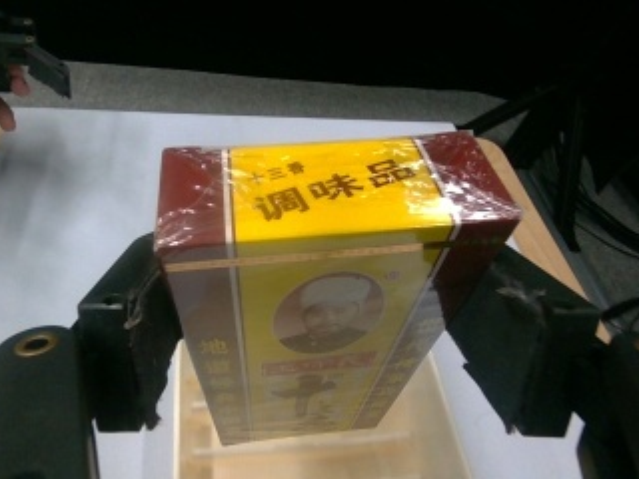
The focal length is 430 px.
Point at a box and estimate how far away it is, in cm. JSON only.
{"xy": [328, 240], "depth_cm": 6.1}
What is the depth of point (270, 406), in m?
0.12
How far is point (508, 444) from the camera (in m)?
0.31
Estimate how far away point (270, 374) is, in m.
0.10
